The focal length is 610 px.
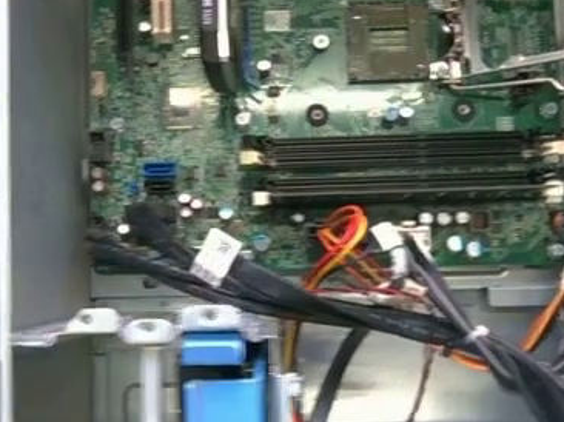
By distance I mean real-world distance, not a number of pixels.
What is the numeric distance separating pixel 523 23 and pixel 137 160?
0.21 metres

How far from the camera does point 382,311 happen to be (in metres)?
0.26

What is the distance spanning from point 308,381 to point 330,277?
0.09 meters

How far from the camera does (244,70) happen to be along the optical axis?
314mm

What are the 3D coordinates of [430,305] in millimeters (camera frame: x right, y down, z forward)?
(64, 41, 269)

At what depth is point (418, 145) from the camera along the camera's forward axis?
0.31 meters

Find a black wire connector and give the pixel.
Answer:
[154,228]

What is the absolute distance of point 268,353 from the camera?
0.605ft

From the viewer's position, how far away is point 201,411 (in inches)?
6.70

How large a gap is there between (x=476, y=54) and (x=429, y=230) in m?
0.10

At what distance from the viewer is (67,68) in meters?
0.29

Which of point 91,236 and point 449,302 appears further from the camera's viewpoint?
point 91,236

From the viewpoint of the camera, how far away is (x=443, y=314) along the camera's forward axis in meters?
0.26

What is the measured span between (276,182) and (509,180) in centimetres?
11.5

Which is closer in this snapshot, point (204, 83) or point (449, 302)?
point (449, 302)

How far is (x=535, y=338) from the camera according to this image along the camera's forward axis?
0.30 metres

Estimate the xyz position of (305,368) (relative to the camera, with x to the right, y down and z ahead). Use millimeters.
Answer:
(13, 84, 324)

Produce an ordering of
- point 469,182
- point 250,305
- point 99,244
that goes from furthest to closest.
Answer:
point 469,182 → point 99,244 → point 250,305
